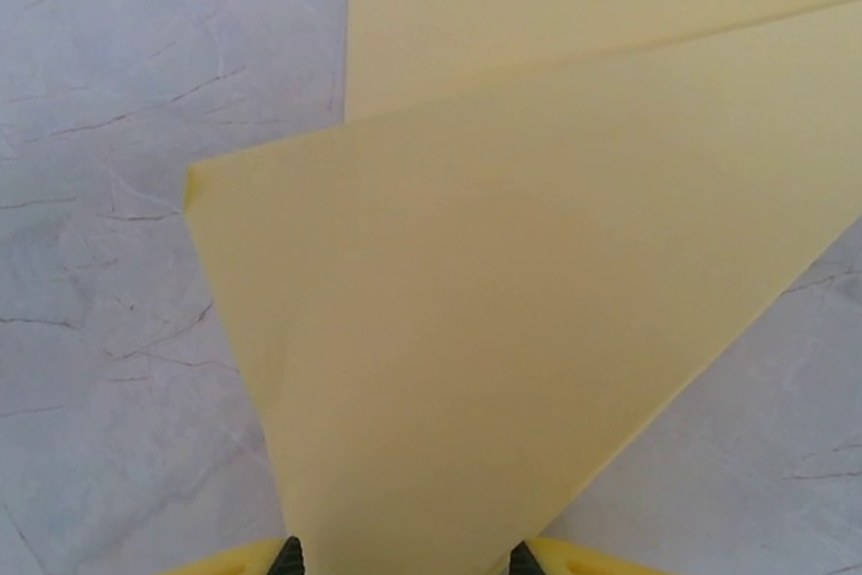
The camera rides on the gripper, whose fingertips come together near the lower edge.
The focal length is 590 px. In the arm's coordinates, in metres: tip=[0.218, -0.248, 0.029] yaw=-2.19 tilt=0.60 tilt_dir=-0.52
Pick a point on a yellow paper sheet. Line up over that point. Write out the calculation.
Yellow paper sheet: at (470, 289)
Going straight down, the gripper lands at: (409, 552)
Offset right in the image: about 0.012 m
Offset up in the image: about 0.048 m
Image right, in the arm's axes = (cos(yaw), sin(yaw)) = (cos(-2.19), sin(-2.19)) = (-0.580, -0.814)
Image up, in the arm's axes = (-sin(yaw), cos(yaw)) = (0.814, -0.580)
Move = offset right * image right + offset up * image up = 0.012 * (-0.580, -0.814) + 0.048 * (0.814, -0.580) = (0.032, -0.038) m
Target = tip + move = (0.218, -0.248) + (0.032, -0.038) = (0.250, -0.286) m
Distance to move = sqrt(0.032^2 + (-0.038)^2) = 0.050 m
Lined up before moving (within 0.02 m)? 0.050 >= 0.02, so no
